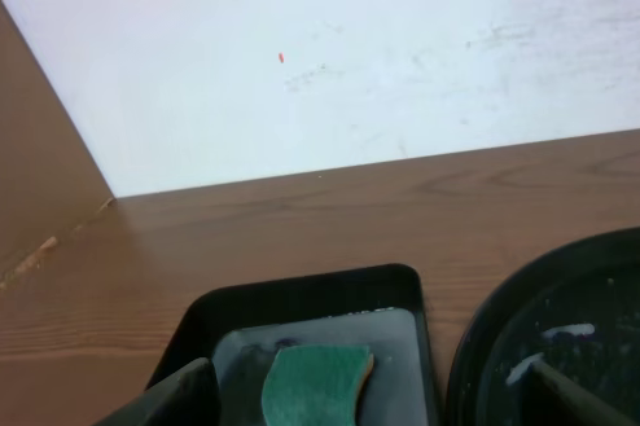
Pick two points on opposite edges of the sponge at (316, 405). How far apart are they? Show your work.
Real size ≈ 6.0 cm
Edge pixels: (262, 405), (358, 405)
Size in the image = 358 − 262 = 96 px
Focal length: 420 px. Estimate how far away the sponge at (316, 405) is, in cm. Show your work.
Depth = focal length × real size ÷ size in the image = 420 × 6.0 ÷ 96 = 26.2 cm
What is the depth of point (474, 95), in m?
0.55
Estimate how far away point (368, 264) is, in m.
0.41
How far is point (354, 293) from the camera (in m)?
0.34
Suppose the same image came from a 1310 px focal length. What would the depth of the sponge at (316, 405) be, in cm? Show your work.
Depth = focal length × real size ÷ size in the image = 1310 × 6.0 ÷ 96 = 81.9 cm
